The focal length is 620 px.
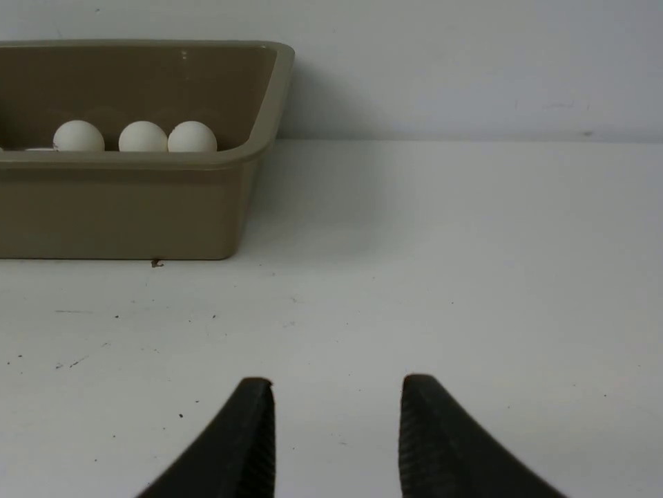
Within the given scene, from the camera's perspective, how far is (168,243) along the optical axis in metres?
0.41

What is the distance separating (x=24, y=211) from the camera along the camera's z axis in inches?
15.33

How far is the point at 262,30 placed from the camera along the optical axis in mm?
545

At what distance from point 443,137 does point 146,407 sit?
380mm

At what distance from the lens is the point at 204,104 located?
538 mm

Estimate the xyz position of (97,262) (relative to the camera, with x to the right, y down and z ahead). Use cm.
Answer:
(-16.2, 0.9, 43.1)

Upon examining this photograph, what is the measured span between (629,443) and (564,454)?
0.03m

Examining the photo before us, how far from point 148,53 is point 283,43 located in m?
0.11

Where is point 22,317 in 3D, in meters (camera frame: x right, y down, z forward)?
(-0.191, 0.042, 0.384)

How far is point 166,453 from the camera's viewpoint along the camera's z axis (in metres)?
0.30

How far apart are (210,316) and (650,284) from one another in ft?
0.91

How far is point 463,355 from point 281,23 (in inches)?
13.21

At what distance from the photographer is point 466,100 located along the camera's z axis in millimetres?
564

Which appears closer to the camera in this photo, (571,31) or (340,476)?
(340,476)

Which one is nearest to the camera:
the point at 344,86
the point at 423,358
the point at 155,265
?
the point at 423,358

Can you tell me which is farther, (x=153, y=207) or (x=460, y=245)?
(x=460, y=245)

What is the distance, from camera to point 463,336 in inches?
14.42

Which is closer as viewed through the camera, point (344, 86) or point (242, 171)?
point (242, 171)

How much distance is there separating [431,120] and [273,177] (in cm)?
15.7

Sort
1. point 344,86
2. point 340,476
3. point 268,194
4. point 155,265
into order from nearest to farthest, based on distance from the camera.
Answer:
point 340,476 → point 155,265 → point 268,194 → point 344,86

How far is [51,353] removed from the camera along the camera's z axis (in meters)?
0.36

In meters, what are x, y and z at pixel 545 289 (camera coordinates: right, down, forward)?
(0.136, 0.026, 0.402)

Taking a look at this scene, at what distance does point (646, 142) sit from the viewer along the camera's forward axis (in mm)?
575
